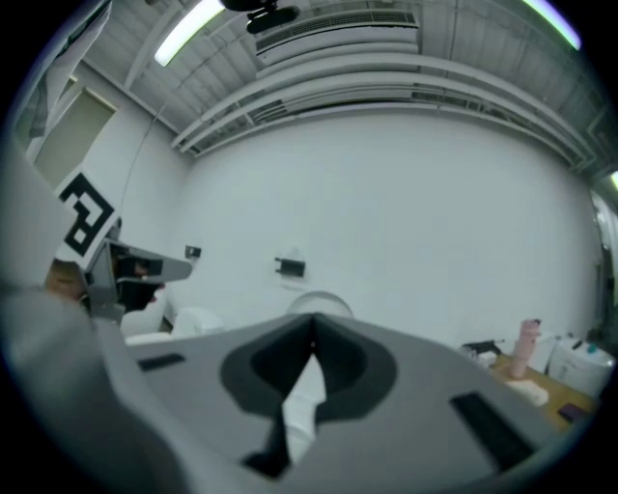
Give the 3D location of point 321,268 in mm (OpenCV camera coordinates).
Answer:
(51, 148, 845)

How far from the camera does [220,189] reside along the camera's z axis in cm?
135.8

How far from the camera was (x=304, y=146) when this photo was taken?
1.123 meters

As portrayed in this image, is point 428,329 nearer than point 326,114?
Yes

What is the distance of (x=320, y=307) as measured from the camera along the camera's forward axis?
24.68 inches

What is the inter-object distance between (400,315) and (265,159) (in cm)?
160.7

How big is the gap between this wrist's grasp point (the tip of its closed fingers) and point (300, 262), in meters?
0.715

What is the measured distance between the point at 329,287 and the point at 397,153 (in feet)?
3.369

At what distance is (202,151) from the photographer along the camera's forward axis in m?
1.701

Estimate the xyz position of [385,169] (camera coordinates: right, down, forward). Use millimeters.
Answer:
(494, -502, 857)

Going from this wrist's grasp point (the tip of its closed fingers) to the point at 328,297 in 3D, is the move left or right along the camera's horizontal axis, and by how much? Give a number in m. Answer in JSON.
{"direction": "right", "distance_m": 0.081}

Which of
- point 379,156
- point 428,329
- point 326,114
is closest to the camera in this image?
point 428,329

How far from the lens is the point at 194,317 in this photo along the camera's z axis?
2.353ft

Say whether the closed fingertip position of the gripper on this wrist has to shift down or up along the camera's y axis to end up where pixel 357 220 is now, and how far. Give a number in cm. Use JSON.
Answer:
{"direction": "up", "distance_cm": 19.2}

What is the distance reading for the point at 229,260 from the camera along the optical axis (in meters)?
1.083

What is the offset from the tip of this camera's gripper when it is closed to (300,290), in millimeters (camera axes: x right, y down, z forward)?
(-63, 233, 745)

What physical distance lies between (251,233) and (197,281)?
31.05 inches

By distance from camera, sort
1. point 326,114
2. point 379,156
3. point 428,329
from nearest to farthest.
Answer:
point 428,329, point 379,156, point 326,114

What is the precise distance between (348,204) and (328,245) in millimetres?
292

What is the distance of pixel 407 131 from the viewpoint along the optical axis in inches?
33.96

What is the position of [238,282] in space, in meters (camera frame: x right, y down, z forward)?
(-0.553, 0.291, 1.008)

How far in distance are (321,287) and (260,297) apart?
0.434 metres

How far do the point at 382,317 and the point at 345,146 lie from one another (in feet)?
3.965

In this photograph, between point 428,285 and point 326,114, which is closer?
point 428,285

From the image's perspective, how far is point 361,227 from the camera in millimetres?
825

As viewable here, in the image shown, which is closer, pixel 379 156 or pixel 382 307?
pixel 382 307

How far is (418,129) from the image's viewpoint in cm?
83.8
